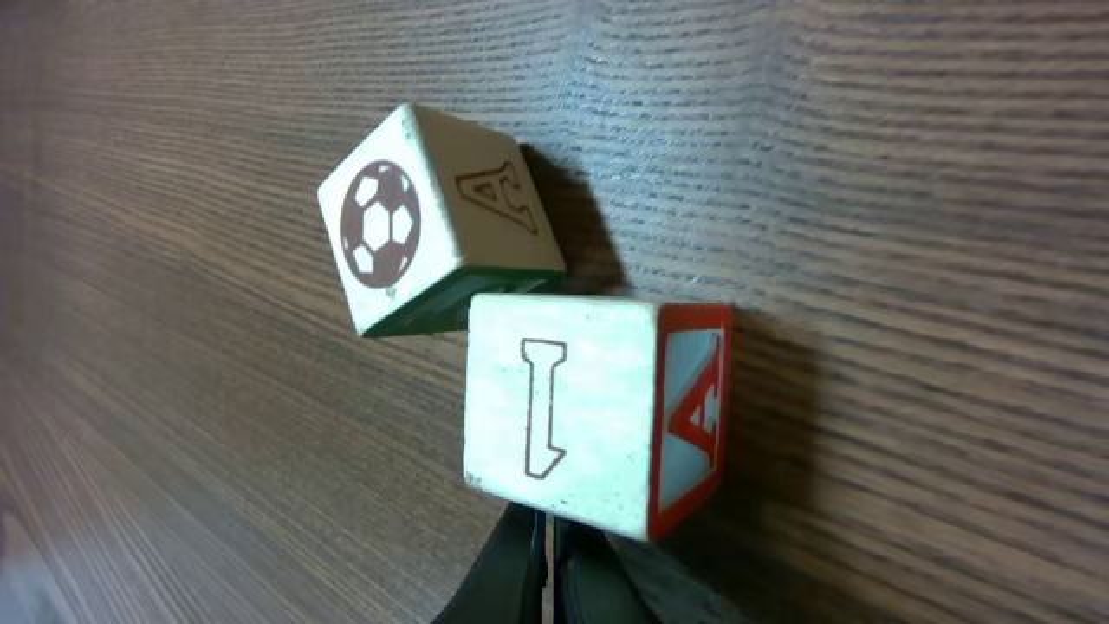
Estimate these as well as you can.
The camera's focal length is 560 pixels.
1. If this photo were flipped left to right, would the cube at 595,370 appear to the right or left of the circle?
left
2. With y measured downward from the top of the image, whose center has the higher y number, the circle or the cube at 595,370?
the cube
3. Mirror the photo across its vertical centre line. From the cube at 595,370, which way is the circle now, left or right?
right
